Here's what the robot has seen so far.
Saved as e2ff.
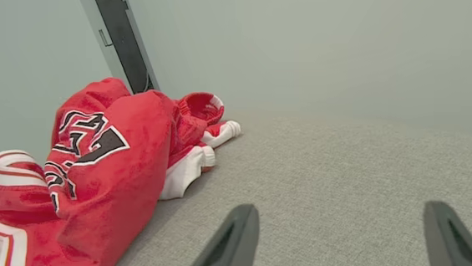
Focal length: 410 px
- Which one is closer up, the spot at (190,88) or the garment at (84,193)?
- the garment at (84,193)
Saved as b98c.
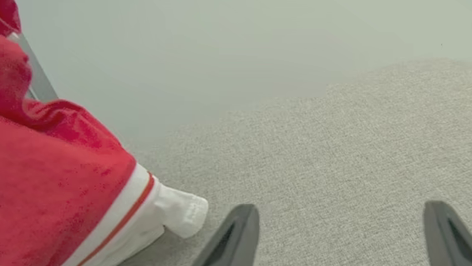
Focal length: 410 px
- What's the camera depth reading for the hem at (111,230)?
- roughly 0.223 meters
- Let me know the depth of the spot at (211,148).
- roughly 0.391 meters
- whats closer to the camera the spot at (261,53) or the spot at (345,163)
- the spot at (345,163)
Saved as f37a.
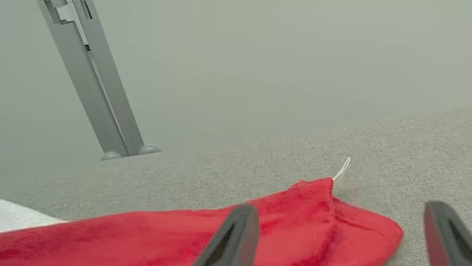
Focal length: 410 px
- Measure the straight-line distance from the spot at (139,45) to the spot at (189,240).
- roughly 0.525 meters
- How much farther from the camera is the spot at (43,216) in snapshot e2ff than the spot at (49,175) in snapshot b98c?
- 0.207 meters
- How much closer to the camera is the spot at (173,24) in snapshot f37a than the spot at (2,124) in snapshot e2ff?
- 0.138 meters
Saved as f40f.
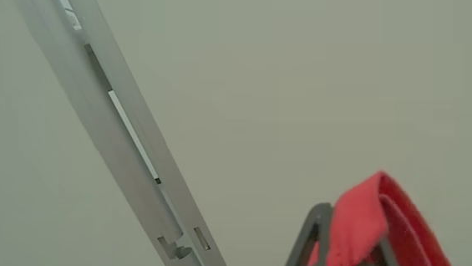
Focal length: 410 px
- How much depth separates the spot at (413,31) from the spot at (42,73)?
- roughly 0.103 meters
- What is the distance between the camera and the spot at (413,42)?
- roughly 0.423 meters
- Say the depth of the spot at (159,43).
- roughly 0.484 meters
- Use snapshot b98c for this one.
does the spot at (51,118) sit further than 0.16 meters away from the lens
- yep
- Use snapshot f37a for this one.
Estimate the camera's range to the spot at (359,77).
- roughly 0.749 meters
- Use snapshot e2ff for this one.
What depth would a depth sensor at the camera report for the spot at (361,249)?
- roughly 0.268 meters
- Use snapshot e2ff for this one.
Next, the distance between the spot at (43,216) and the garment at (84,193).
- roughly 0.100 meters
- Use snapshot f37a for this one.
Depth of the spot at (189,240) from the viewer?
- roughly 0.269 meters
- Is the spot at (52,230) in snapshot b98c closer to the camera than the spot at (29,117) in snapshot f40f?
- yep
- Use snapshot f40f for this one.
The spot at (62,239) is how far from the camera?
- roughly 0.574 meters
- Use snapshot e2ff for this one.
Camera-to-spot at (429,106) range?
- roughly 0.721 meters
